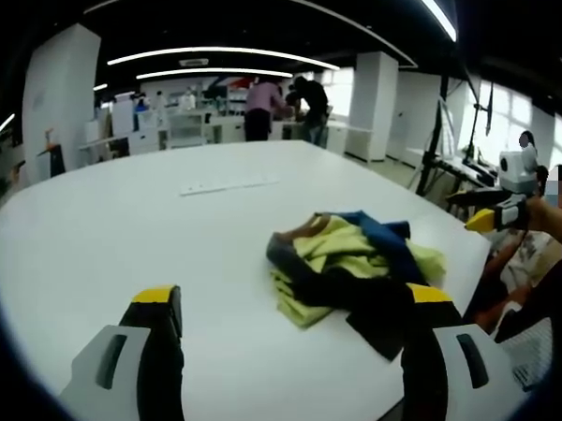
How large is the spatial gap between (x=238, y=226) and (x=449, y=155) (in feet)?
2.79

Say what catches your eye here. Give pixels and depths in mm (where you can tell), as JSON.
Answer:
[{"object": "thin pale strip", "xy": [228, 184], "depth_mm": 559}, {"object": "garment", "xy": [352, 269]}, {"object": "tabletop", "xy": [123, 227], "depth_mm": 341}]

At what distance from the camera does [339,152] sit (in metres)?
3.19

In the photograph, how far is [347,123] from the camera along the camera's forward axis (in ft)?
15.04

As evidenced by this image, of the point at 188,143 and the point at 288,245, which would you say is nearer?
the point at 288,245

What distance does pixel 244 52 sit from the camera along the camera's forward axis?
447.3 cm

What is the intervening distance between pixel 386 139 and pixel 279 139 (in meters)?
2.85

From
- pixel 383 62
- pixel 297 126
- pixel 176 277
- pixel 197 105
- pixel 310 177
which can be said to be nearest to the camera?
pixel 176 277

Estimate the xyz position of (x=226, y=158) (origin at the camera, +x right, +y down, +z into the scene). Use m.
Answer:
(-0.232, -0.217, 0.797)

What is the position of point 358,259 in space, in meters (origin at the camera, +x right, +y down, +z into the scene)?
(0.120, 0.078, 0.289)

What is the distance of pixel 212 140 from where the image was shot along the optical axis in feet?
7.35

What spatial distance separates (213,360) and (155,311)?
0.15 m

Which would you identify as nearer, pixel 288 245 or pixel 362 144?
pixel 288 245

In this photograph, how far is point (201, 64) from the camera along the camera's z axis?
4506 millimetres

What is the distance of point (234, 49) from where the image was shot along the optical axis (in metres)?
3.63

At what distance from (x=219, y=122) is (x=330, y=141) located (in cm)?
174.0

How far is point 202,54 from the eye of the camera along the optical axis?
412.3cm

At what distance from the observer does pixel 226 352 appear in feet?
0.58
